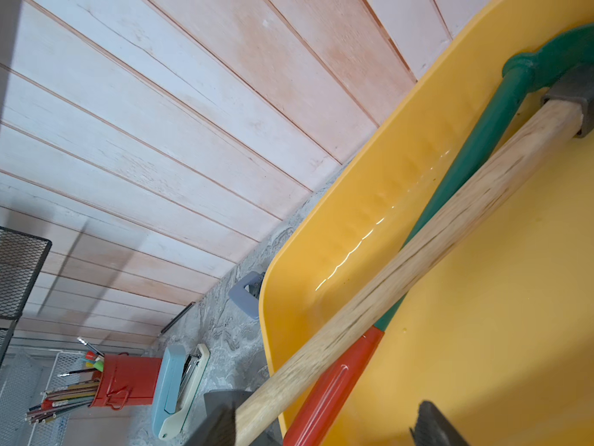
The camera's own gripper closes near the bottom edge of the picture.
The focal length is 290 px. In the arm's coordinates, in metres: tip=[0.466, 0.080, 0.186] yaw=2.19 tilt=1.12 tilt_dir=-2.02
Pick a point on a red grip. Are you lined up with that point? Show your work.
Red grip: pixel (321, 408)
Spot straight below the gripper: (495, 412)
Gap right in the image ≈ -0.096 m
Gap up in the image ≈ 0.001 m
Image right, in the arm's axes = (cos(yaw), sin(yaw)) = (cos(2.19), sin(2.19)) = (-0.580, 0.814)
Image up, in the arm's axes = (-sin(yaw), cos(yaw)) = (-0.814, -0.580)
Move = gap right × image right + gap up × image up = -0.096 × (-0.580, 0.814) + 0.001 × (-0.814, -0.580) = (0.055, -0.079) m
Goal = tip + move = (0.466, 0.080) + (0.055, -0.079) = (0.521, 0.001) m
Distance to move = √(0.055² + (-0.079)²) = 0.096 m
Lined up (within 0.02 m)? 0.096 ≥ 0.02, so no
